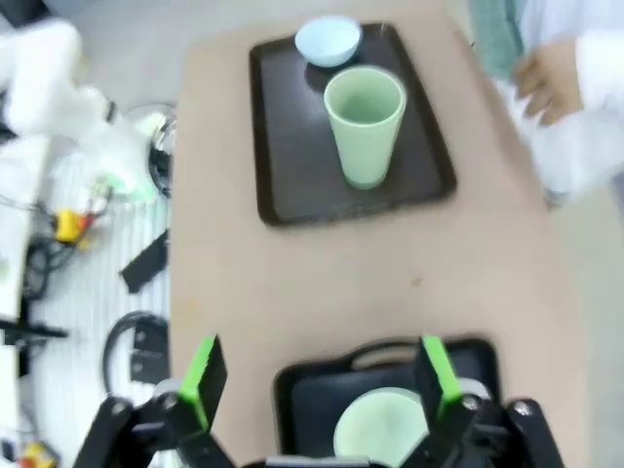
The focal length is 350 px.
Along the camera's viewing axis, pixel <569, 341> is 40.0 centimeters out.
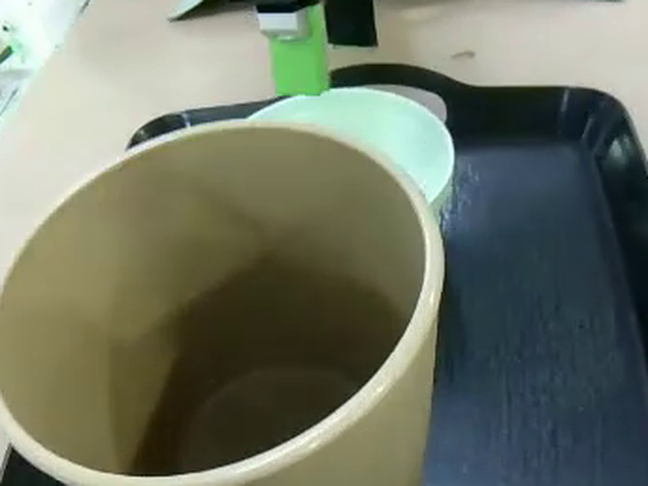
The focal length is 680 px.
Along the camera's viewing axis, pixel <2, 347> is 11.1 centimeters out.
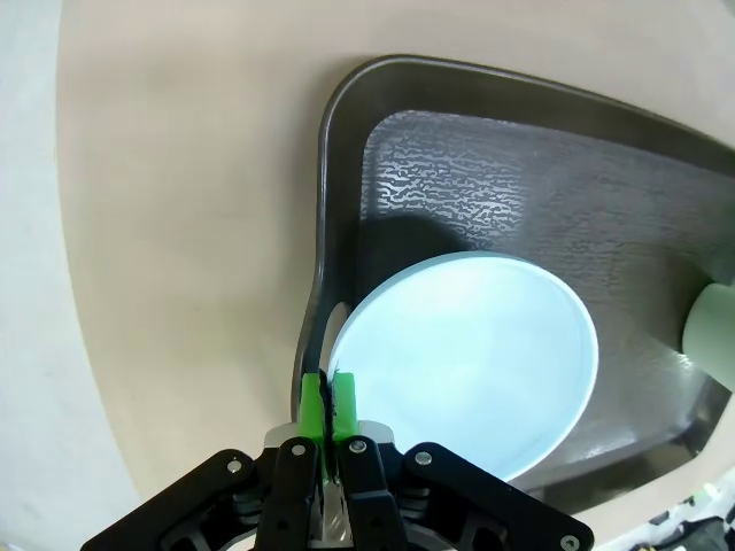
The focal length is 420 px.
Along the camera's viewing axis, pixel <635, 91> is 18.2 centimeters out.
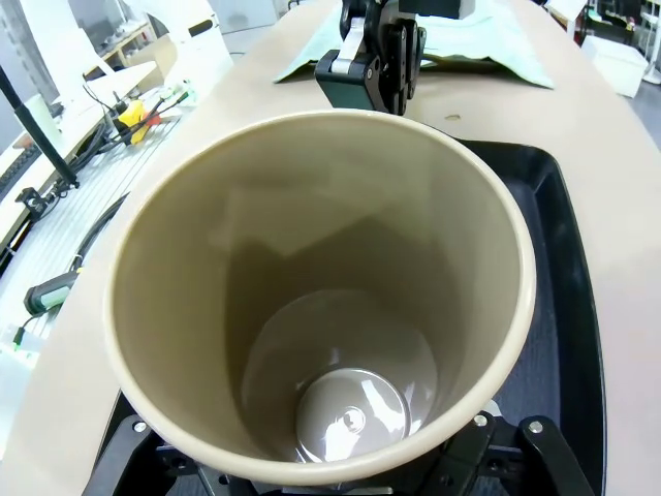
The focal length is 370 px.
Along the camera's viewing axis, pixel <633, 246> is 23.1 centimeters out.
